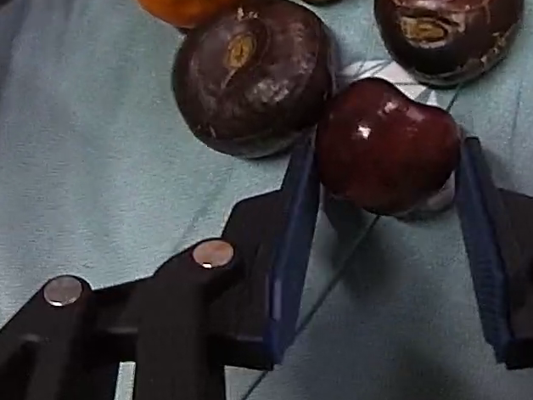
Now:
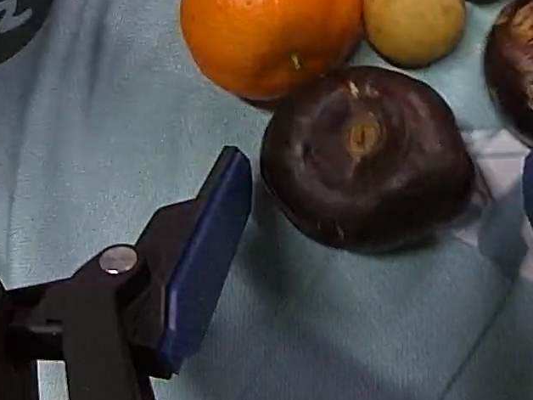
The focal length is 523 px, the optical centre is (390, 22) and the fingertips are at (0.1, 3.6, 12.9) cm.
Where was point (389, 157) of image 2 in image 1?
[254, 69]
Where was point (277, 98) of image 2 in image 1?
[196, 25]
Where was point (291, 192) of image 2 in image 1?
[184, 100]
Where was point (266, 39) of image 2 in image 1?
out of view
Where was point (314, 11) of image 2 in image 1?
out of view
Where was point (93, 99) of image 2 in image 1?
[66, 35]
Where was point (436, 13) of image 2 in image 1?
out of view
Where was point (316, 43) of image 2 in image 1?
out of view
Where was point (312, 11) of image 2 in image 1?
out of view
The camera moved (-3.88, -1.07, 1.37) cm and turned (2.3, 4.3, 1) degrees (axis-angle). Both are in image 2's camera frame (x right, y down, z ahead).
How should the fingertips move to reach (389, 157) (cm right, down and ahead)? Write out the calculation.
In image 1: (254, 69)
Lens distortion: small
Corrected for the turn = (254, 69) rotated by (-2.3, -4.3, -1) degrees = (212, 94)
Disparity in x = 212 - 389 = -177 px
Pixels from centre = 212 - 390 = -178 px
Depth = (focal length * move right - pixels from centre * move ahead) / disparity = (523 * (-3.88) - (-178) * 1.37) / (-177) = (-2029.24 - (-243.86)) / (-177) = -1785.38 / (-177) = 10.1 cm
Right of the camera = (x - centre x) * depth / focal length = (389 - 390) * 10.1 / 523 = 0.0 cm
Down from the camera = (y - centre y) * depth / focal length = (157 - 22) * 10.1 / 523 = 2.6 cm
Offset = (right, down, depth) - fingertips = (0.0, 2.6, 10.1) - (0.1, 3.6, 12.9) = (-0.1, -1.0, -2.8) cm
Would the fingertips close on that exact spot? maybe
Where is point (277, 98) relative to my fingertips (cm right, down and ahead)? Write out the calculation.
In image 1: (196, 25)
Lens distortion: small
Corrected for the turn = (196, 25) rotated by (-2.3, -4.3, -1) degrees = (150, 50)
Disparity in x = 150 - 277 = -127 px
Pixels from centre = 150 - 390 = -240 px
Depth = (focal length * move right - pixels from centre * move ahead) / disparity = (523 * (-3.88) - (-240) * 1.37) / (-127) = (-2029.24 - (-328.8)) / (-127) = -1700.44 / (-127) = 13.4 cm
Right of the camera = (x - centre x) * depth / focal length = (277 - 390) * 13.4 / 523 = -2.9 cm
Down from the camera = (y - centre y) * depth / focal length = (98 - 22) * 13.4 / 523 = 1.9 cm
Offset = (right, down, depth) - fingertips = (-2.9, 1.9, 13.4) - (0.1, 3.6, 12.9) = (-3.0, -1.7, 0.5) cm
Would the fingertips close on that exact spot? maybe
